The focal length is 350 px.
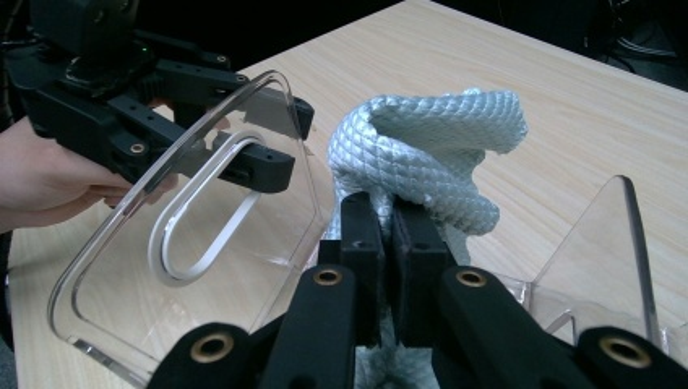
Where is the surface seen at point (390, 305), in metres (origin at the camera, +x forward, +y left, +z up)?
(0.086, -0.011, -0.027)

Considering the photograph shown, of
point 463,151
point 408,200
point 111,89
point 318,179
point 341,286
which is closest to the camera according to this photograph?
point 341,286

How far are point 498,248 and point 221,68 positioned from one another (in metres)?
0.228

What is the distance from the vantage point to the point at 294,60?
1.542ft

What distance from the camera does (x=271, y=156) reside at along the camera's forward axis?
0.553ft

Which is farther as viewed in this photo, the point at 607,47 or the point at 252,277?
the point at 607,47

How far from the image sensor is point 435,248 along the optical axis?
7.4cm

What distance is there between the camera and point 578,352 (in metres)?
0.054

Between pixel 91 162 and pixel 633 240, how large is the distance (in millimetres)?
232

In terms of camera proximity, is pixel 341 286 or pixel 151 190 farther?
pixel 151 190

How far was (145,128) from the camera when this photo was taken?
0.525 ft

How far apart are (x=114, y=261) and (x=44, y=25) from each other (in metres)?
0.193

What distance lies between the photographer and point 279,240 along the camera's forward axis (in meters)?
0.283

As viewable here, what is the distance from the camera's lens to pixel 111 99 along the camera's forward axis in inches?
6.47

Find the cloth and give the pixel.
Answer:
(430, 153)

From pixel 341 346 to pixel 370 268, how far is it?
2.4cm

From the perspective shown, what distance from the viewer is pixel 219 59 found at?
0.215m

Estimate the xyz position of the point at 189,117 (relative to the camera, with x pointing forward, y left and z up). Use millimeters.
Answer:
(216, 95, 47)
